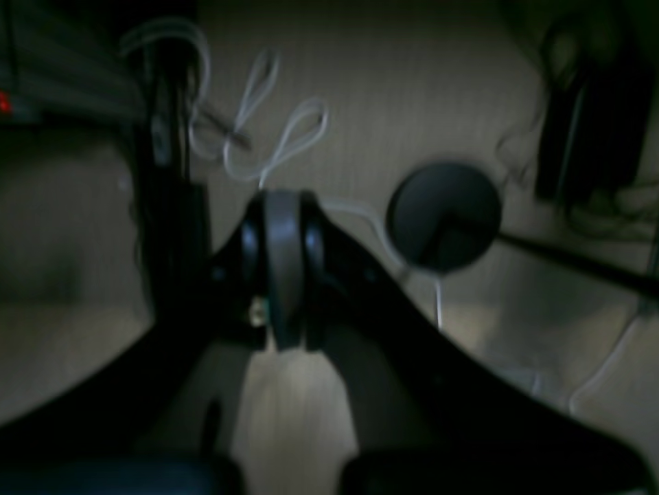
point (x=491, y=95) vs point (x=626, y=357), which is further away
Reply in plain English.
Answer: Point (x=626, y=357) is further.
What's the range from the camera to point (x=312, y=440)? Reply in plain English.
Answer: Roughly 79.4 cm.
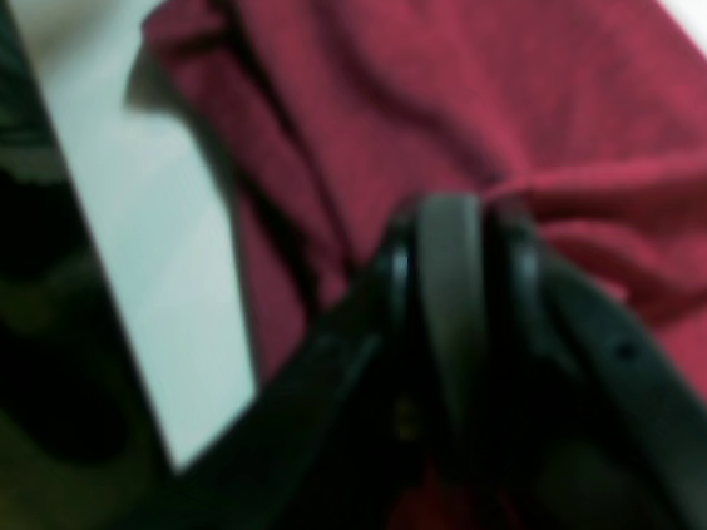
point (x=621, y=38) vs point (x=67, y=262), which is further away
Reply in plain English.
Answer: Point (x=67, y=262) is further.
What's the range from the camera to point (x=385, y=45)? Reply in plain English.
Answer: Roughly 20.8 cm.
